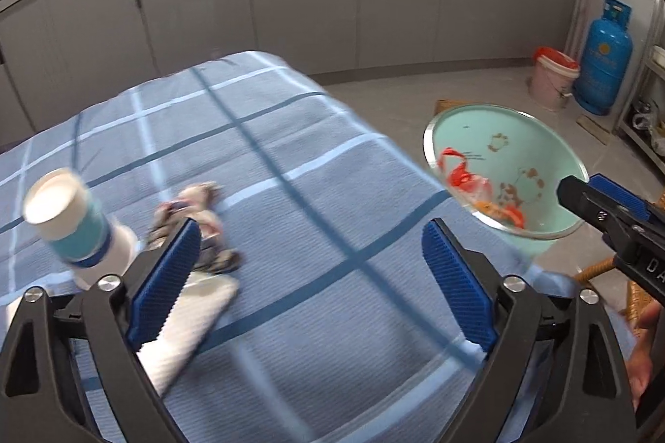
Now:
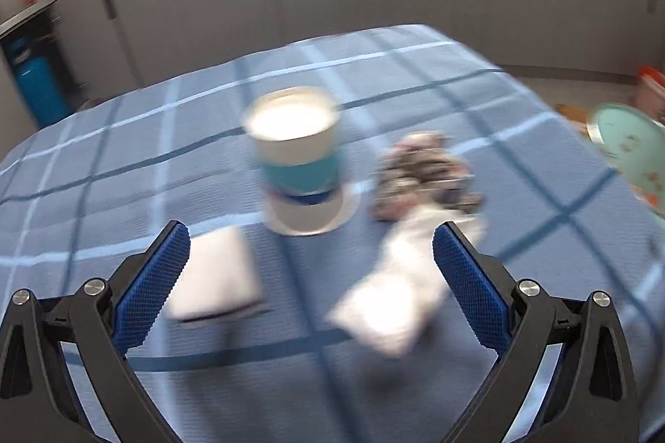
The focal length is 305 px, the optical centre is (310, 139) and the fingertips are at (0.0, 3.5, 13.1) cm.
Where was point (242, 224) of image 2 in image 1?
[57, 282]
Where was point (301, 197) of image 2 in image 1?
[77, 262]
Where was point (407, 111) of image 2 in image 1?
[198, 158]
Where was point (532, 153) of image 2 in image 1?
[328, 189]
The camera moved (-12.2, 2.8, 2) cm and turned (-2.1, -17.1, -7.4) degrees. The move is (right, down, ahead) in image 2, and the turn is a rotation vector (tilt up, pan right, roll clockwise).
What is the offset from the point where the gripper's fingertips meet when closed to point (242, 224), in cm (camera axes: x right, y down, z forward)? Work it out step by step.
Same point in image 1: (57, 282)
Lens distortion: too large to triangulate
Depth by eye ≈ 22.0 cm
Right of the camera ≈ -5.1 cm
Down from the camera ≈ 6.4 cm
Offset = (right, down, depth) - fingertips = (-5.1, 6.4, 22.0) - (0.0, 3.5, 13.1) = (-5.1, 2.9, 8.9) cm
Between the fingers? no
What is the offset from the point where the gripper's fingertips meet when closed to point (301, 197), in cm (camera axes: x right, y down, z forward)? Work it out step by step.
Same point in image 1: (77, 262)
Lens distortion: too large to triangulate
Depth by eye ≈ 19.3 cm
Right of the camera = (x - centre x) * depth / focal length = (301 - 310) * 19.3 / 305 = -0.6 cm
Down from the camera = (y - centre y) * depth / focal length = (197 - 139) * 19.3 / 305 = 3.7 cm
Offset = (right, down, depth) - fingertips = (-0.6, 3.7, 19.3) - (0.0, 3.5, 13.1) = (-0.6, 0.2, 6.2) cm
Between the fingers? no
